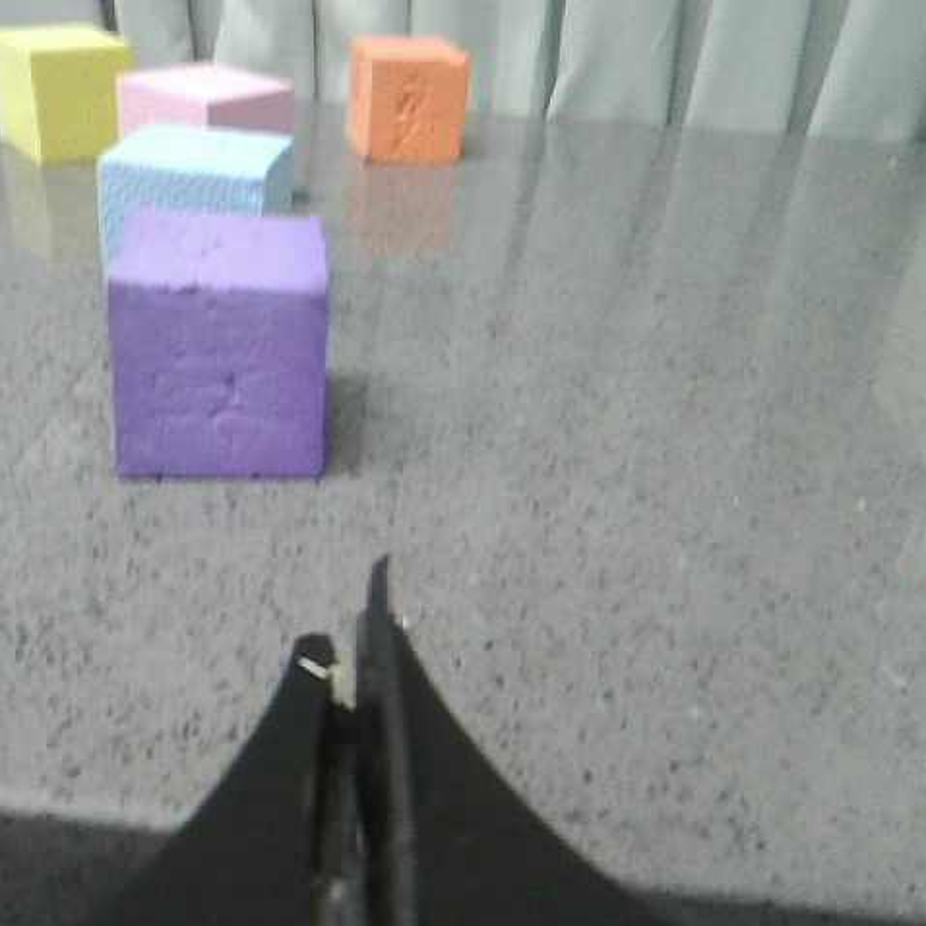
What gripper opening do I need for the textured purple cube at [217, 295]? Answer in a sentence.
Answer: The physical width of the textured purple cube at [217, 295] comes out to 57 mm.
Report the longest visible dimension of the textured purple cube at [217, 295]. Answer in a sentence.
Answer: The longest visible dimension of the textured purple cube at [217, 295] is 80 mm.
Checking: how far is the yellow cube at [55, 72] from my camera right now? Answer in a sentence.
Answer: The camera's distance to the yellow cube at [55, 72] comes out to 520 mm.
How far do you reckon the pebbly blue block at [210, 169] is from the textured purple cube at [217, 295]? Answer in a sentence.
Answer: The distance from the pebbly blue block at [210, 169] to the textured purple cube at [217, 295] is 106 mm.
